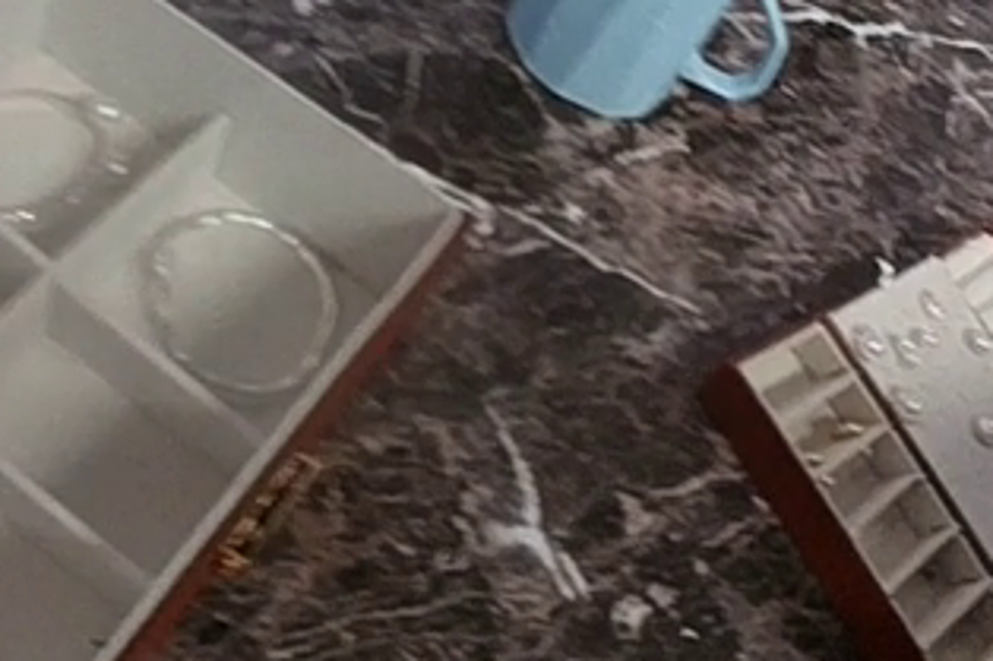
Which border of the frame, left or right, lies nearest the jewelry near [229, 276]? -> left
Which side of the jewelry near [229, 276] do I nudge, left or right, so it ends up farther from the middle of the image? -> right
